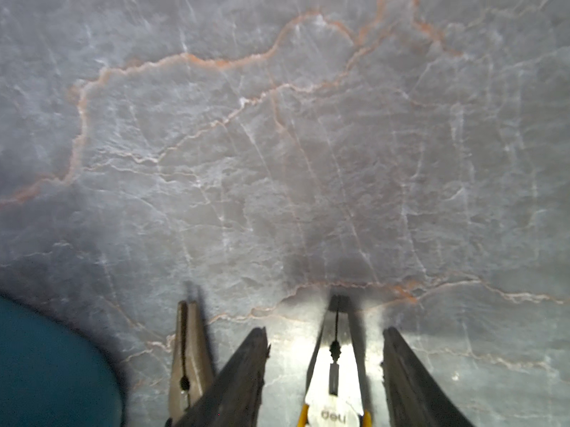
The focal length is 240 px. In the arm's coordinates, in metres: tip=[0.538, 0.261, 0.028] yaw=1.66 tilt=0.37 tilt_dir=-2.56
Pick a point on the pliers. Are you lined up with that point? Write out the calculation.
Pliers: pixel (332, 406)
Going straight down, the gripper lands at: (322, 344)
Error right in the picture ≈ 0.005 m
Error up in the picture ≈ -0.022 m
Picture right, in the arm's axes = (cos(yaw), sin(yaw)) = (cos(1.66), sin(1.66)) = (-0.089, 0.996)
Picture up, in the arm's axes = (-sin(yaw), cos(yaw)) = (-0.996, -0.089)
Move = error right * picture right + error up * picture up = 0.005 * (-0.089, 0.996) + (-0.022) * (-0.996, -0.089) = (0.021, 0.007) m
Target = tip + move = (0.538, 0.261) + (0.021, 0.007) = (0.559, 0.268) m
Distance to move = sqrt(0.021^2 + 0.007^2) = 0.022 m
Lined up (within 0.02 m)? 0.022 >= 0.02, so no
